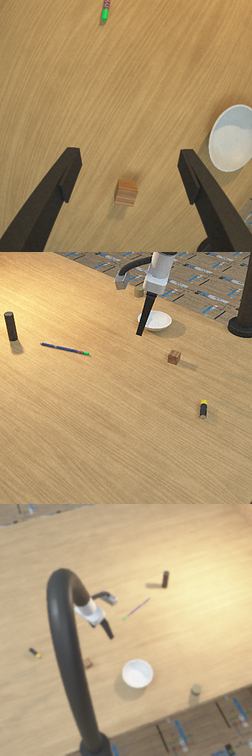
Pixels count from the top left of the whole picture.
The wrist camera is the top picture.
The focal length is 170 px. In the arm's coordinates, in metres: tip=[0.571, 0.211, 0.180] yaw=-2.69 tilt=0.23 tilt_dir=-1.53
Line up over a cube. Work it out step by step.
Cube: at (125, 192)
Going straight down, the gripper lands at: (122, 126)
Offset right in the image ≈ 0.002 m
Offset up in the image ≈ -0.081 m
Image right, in the arm's axes = (cos(yaw), sin(yaw)) = (cos(-2.69), sin(-2.69)) = (-0.900, -0.436)
Image up, in the arm's axes = (-sin(yaw), cos(yaw)) = (0.436, -0.900)
Move = offset right · image right + offset up · image up = 0.002 · (-0.900, -0.436) + (-0.081) · (0.436, -0.900) = (-0.037, 0.072) m
Target = tip + move = (0.571, 0.211) + (-0.037, 0.072) = (0.534, 0.283) m
Distance to move = √((-0.037)² + 0.072²) = 0.081 m
Lined up already (within 0.02 m)? 0.081 ≥ 0.02, so no
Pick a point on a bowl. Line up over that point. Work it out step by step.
Bowl: at (234, 138)
Going straight down, the gripper lands at: (122, 126)
Offset right in the image ≈ 0.168 m
Offset up in the image ≈ -0.018 m
Image right, in the arm's axes = (cos(yaw), sin(yaw)) = (cos(-2.69), sin(-2.69)) = (-0.900, -0.436)
Image up, in the arm's axes = (-sin(yaw), cos(yaw)) = (0.436, -0.900)
Move = offset right · image right + offset up · image up = 0.168 · (-0.900, -0.436) + (-0.018) · (0.436, -0.900) = (-0.159, -0.057) m
Target = tip + move = (0.571, 0.211) + (-0.159, -0.057) = (0.412, 0.154) m
Distance to move = √((-0.159)² + (-0.057)²) = 0.169 m
Lined up already (within 0.02 m)? 0.169 ≥ 0.02, so no
